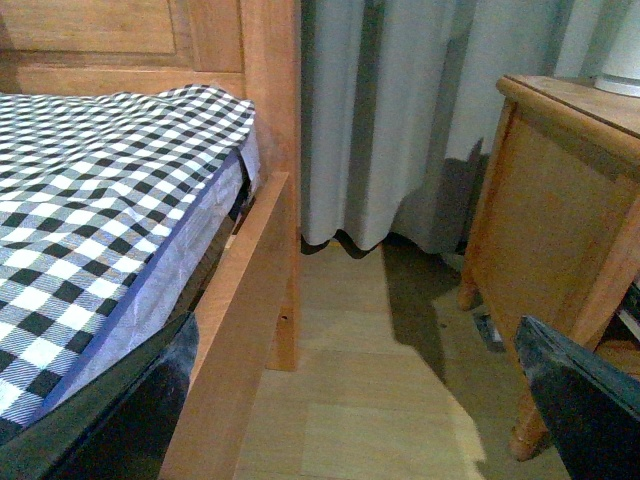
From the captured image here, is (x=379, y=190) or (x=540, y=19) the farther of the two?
(x=379, y=190)

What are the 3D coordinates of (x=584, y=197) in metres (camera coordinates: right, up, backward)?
(0.312, 0.057, -0.466)

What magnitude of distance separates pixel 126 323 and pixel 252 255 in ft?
0.47

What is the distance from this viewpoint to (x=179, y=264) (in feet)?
0.86

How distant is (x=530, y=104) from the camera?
57.8cm

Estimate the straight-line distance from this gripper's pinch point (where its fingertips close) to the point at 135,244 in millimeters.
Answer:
171

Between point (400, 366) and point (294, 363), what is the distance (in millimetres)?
202

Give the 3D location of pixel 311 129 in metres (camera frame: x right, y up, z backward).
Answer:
(-0.018, 0.262, -0.898)

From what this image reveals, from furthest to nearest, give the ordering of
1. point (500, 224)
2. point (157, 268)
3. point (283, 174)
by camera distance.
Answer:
point (500, 224) > point (283, 174) > point (157, 268)

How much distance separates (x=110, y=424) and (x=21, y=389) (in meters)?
0.12

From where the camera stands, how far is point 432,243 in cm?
105.2

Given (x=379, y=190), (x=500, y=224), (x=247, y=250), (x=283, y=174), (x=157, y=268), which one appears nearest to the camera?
(x=157, y=268)

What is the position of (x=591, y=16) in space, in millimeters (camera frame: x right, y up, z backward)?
(494, 417, -720)

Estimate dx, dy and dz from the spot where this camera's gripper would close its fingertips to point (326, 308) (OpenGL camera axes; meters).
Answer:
(0.006, -0.120, -0.800)

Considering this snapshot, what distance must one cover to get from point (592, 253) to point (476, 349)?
0.41 metres

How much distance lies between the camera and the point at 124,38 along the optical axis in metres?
0.48

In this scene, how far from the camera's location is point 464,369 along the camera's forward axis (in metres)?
0.76

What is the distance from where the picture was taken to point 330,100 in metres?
0.85

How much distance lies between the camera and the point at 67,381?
162 millimetres

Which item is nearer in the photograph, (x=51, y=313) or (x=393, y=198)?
(x=51, y=313)

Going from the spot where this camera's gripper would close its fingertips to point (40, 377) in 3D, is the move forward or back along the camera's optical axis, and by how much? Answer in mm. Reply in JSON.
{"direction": "forward", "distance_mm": 53}

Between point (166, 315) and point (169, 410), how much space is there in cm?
17.1

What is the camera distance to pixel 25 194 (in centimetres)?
24.5

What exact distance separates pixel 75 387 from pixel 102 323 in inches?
1.17

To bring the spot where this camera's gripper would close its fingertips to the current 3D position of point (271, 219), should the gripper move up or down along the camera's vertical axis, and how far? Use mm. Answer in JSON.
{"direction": "up", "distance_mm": 48}

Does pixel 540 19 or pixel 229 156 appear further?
pixel 540 19

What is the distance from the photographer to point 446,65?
2.824ft
